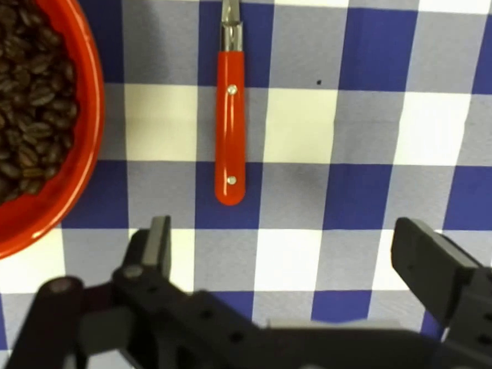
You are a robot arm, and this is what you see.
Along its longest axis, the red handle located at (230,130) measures 9cm.
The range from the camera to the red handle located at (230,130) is 22cm.
